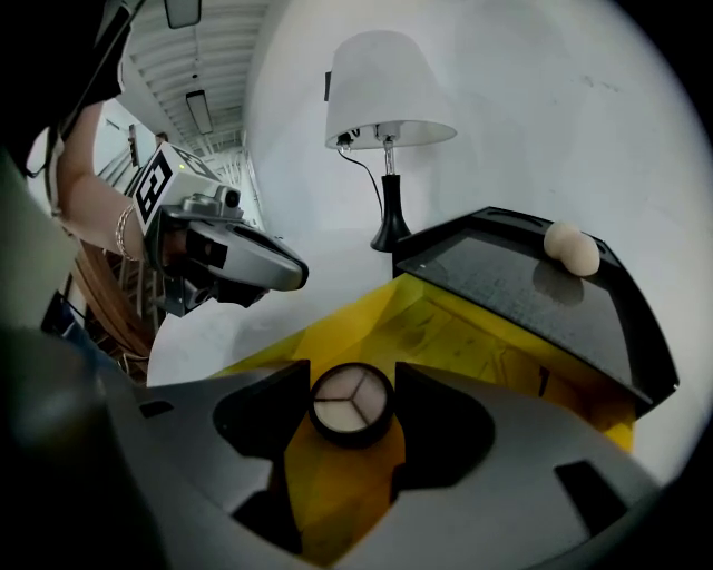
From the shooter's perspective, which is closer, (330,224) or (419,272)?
(419,272)

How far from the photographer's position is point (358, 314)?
5.03 inches

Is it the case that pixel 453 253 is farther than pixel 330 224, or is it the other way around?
pixel 330 224

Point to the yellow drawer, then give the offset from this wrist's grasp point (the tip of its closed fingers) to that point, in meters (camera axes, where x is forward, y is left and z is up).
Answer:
[457,328], offset (0.029, -0.101, 0.009)

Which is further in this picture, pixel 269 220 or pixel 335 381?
pixel 269 220

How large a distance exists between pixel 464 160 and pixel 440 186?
0.243 ft

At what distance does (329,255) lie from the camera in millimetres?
341

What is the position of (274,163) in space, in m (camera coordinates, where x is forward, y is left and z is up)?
(1.219, 0.707, 1.041)

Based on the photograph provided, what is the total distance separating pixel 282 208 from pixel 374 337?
68.57 inches

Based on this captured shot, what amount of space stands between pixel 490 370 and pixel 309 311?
7.74 inches

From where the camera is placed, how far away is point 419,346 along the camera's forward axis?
12.9 cm

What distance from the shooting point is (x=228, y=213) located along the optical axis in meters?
0.147

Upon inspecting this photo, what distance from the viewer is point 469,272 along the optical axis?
0.374 feet

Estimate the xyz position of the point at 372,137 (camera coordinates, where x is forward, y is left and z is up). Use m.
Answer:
(0.261, -0.035, 0.274)

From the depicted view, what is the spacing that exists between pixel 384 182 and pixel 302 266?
238 millimetres

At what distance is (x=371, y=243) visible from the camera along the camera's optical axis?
348 mm

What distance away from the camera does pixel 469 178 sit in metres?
0.254

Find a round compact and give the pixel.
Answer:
(353, 405)

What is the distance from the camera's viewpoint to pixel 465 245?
15.2 cm

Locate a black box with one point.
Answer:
[525,295]
